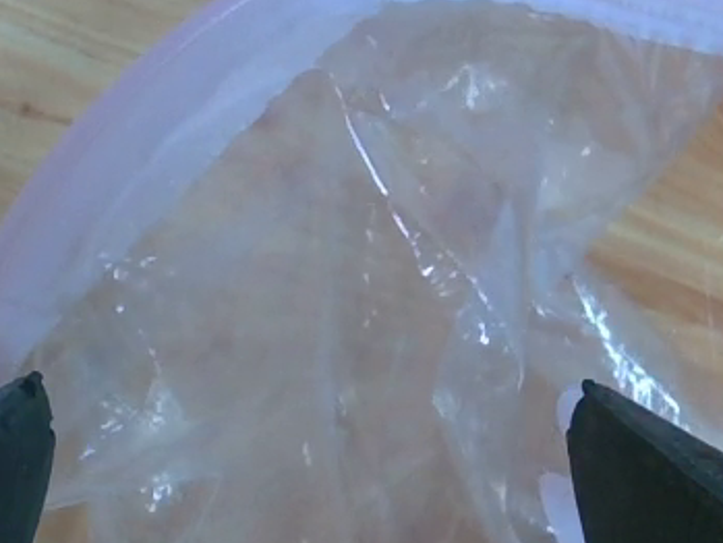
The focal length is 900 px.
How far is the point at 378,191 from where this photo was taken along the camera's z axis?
274 mm

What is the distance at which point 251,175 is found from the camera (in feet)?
0.846

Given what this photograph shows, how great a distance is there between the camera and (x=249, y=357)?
0.254 metres

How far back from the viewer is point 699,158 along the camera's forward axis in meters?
0.354

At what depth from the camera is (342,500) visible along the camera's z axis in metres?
0.265

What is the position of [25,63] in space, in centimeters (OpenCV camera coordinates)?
(-8.7, -5.4, 23.0)

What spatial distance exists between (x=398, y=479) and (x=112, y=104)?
0.454ft

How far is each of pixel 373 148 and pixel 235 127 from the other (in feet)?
0.145

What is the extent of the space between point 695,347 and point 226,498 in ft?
0.636

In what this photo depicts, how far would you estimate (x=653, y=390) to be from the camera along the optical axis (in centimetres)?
32.8

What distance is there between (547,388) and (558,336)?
0.018 metres

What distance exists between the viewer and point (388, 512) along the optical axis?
0.272 metres

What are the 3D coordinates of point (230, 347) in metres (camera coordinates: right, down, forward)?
(-0.037, 0.022, 0.252)

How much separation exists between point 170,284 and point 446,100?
0.109 meters

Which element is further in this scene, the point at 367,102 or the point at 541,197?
the point at 541,197

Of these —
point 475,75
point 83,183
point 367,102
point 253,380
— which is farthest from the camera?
point 475,75

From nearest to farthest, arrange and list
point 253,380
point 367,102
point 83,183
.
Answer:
point 83,183 < point 253,380 < point 367,102

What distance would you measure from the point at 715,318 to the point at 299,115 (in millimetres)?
189

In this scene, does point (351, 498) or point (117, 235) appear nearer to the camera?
point (117, 235)

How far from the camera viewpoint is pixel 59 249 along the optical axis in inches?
9.01

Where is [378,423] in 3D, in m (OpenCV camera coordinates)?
(0.005, 0.046, 0.272)

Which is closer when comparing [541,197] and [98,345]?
[98,345]

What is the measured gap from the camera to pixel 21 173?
22.7 cm
